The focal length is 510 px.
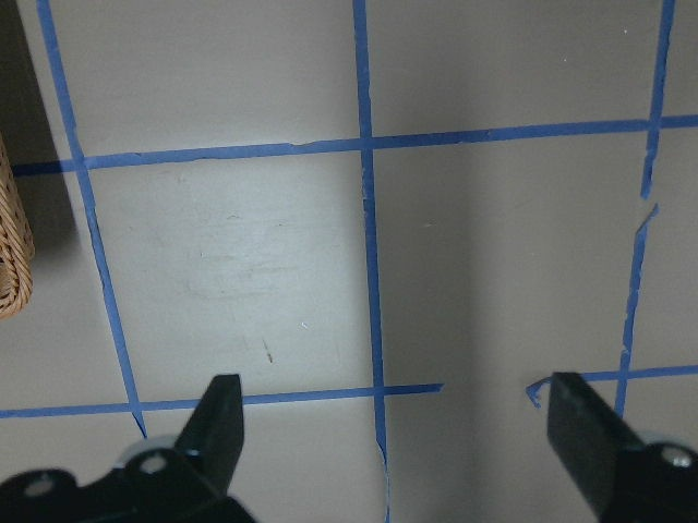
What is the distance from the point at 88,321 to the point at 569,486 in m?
0.512

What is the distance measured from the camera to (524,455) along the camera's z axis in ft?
1.727

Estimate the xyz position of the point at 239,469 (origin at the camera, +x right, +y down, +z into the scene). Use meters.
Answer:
(-0.122, 0.216, 0.526)

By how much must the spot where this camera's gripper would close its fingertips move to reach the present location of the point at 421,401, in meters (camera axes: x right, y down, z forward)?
(0.051, 0.101, 0.344)

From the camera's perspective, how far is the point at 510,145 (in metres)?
0.423

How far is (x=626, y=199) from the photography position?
440mm

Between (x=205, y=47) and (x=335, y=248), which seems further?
(x=335, y=248)

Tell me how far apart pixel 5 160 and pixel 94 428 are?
0.880ft

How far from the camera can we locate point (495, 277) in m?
0.461

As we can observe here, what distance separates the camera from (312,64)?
1.315ft

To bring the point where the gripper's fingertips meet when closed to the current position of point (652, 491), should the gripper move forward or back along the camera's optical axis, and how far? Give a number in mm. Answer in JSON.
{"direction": "back", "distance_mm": 72}

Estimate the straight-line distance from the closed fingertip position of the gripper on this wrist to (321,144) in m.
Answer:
0.297

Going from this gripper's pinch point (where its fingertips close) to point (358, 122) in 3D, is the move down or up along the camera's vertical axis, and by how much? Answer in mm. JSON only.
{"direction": "up", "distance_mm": 151}

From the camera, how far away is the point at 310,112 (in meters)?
0.413

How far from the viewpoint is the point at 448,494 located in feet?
1.775

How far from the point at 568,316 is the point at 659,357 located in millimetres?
104

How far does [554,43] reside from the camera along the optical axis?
1.307 feet

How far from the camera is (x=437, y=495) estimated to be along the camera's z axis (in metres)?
0.541

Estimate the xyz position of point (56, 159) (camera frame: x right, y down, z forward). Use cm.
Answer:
(-25.0, -8.3, 42.1)

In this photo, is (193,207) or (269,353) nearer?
(193,207)

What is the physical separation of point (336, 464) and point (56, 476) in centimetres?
46.5

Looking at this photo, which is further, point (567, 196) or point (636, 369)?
point (636, 369)

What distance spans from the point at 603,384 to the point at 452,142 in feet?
0.932

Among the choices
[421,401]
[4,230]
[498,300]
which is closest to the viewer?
[4,230]

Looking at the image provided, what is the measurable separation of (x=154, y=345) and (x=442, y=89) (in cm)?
34.5

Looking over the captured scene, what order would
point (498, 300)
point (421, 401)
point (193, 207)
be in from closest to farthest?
point (193, 207)
point (498, 300)
point (421, 401)

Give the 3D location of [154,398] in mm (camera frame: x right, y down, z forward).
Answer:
(-198, 135, 497)
